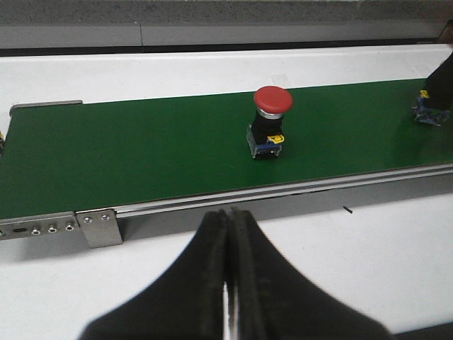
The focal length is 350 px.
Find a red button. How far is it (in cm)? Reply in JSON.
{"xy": [272, 99], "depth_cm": 33.5}
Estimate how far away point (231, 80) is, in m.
0.576
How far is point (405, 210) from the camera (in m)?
0.436
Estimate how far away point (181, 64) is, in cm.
59.1
